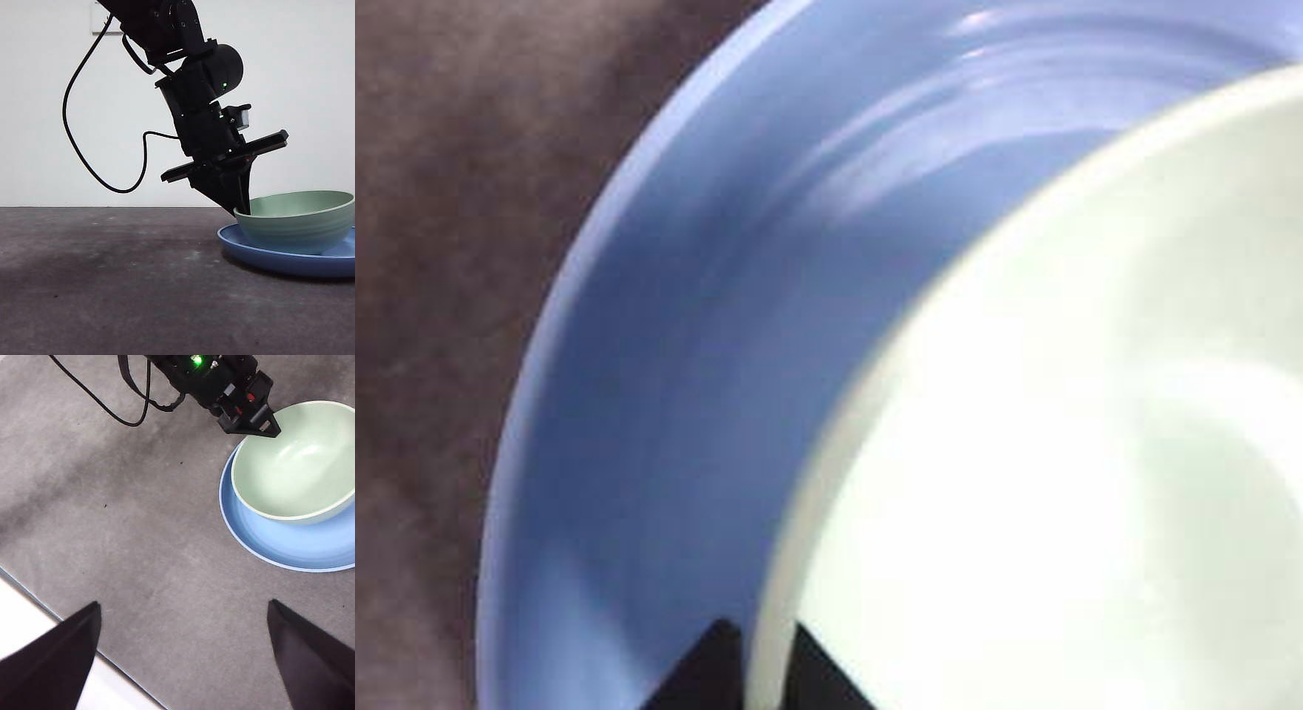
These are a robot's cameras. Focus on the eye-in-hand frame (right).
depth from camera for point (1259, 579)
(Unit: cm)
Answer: 16.1 centimetres
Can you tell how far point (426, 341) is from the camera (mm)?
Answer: 151 millimetres
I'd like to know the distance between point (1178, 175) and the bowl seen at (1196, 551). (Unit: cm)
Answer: 6.0 centimetres
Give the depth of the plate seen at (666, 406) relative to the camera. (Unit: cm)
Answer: 14.9 centimetres
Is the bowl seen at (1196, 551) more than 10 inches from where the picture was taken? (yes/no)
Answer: no
